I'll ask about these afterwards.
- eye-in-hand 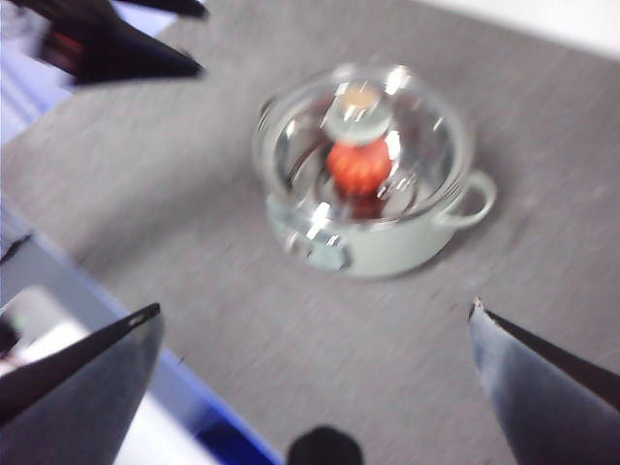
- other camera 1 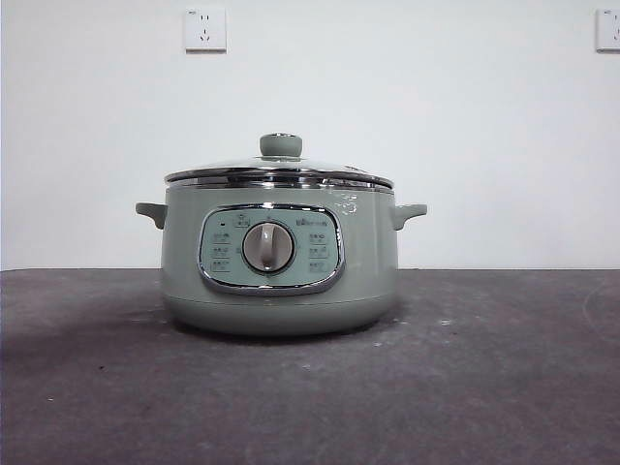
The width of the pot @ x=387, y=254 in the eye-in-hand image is 9.4 inches.
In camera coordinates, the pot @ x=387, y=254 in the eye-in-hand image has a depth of 18.6 inches.
